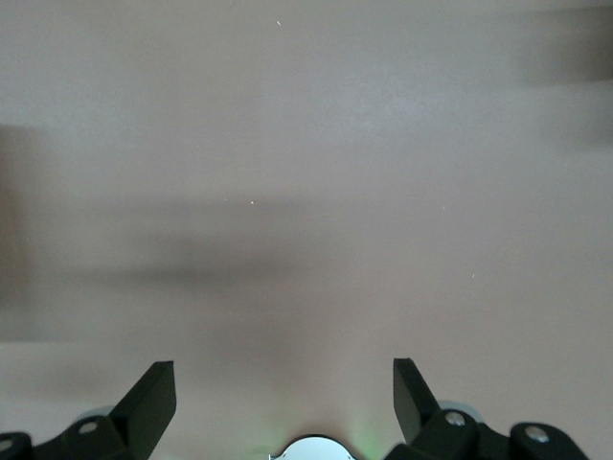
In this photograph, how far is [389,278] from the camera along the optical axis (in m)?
0.637

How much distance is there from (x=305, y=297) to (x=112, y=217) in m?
0.361

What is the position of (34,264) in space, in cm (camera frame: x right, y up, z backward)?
(-49.5, -6.1, -66.4)

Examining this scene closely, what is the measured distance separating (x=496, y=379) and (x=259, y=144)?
1.951 ft

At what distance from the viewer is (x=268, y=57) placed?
56.5cm

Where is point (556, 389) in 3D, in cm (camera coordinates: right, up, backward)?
(45.2, -28.8, -66.9)

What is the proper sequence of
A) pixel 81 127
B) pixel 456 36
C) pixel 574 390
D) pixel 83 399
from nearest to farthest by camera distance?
pixel 456 36, pixel 81 127, pixel 574 390, pixel 83 399

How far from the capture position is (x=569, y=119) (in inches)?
22.21

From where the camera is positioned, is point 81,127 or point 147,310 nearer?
point 81,127

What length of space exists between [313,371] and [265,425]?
0.504 ft

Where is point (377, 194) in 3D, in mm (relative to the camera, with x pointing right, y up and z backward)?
(112, 61, -605)

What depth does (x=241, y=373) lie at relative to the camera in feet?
2.277

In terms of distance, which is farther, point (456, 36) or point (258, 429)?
point (258, 429)

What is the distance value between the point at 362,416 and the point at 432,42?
65.8cm

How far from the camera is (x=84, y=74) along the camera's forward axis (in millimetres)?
583

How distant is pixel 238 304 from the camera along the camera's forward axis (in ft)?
2.173

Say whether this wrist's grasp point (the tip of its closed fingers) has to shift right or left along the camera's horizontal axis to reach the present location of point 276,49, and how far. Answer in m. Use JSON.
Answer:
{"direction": "left", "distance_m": 0.039}

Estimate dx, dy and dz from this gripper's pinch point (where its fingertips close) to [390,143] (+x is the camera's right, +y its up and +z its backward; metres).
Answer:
(0.139, 0.199, -0.422)

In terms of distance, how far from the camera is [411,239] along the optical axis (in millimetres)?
619

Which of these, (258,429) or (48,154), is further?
(258,429)

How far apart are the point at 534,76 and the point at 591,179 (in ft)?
0.619

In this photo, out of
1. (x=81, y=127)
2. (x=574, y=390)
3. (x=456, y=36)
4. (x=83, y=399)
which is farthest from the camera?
(x=83, y=399)

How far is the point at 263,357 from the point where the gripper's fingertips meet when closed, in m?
0.554

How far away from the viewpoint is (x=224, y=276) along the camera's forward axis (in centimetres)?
65.1

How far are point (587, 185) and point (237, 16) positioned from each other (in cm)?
60.7

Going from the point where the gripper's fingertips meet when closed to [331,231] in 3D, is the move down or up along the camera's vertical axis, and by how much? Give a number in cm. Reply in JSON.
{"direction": "up", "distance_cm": 6.0}

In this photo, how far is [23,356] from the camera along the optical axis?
0.710 meters
